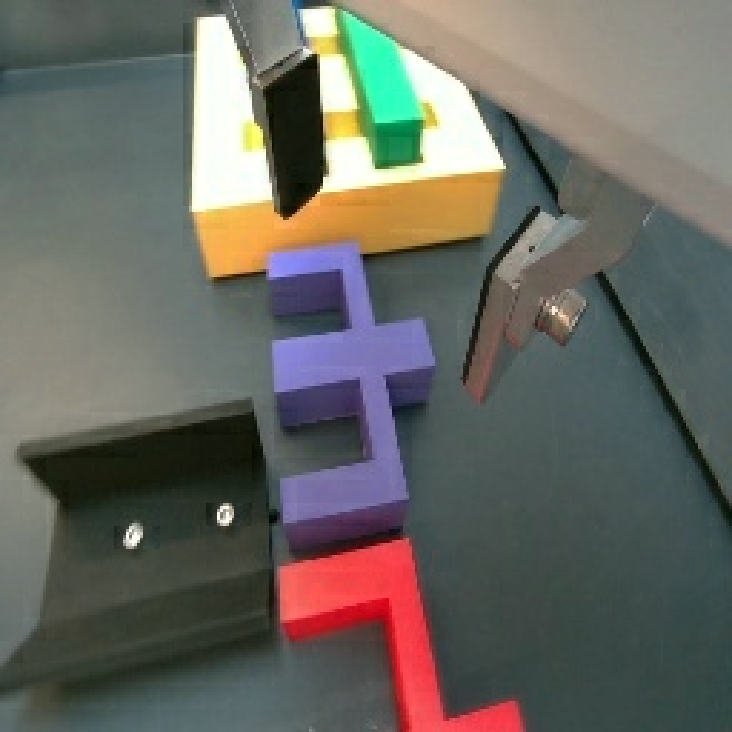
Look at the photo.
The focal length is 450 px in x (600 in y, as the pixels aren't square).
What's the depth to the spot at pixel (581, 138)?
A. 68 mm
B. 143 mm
A

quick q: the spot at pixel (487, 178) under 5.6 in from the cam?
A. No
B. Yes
A

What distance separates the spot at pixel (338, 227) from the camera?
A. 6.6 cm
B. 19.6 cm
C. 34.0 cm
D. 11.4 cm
C

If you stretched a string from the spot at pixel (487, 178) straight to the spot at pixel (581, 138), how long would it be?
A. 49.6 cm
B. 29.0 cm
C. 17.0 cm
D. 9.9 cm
B

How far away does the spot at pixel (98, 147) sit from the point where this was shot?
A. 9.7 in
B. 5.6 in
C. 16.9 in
C

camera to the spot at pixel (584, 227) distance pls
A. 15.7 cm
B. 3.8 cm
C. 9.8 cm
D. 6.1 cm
C

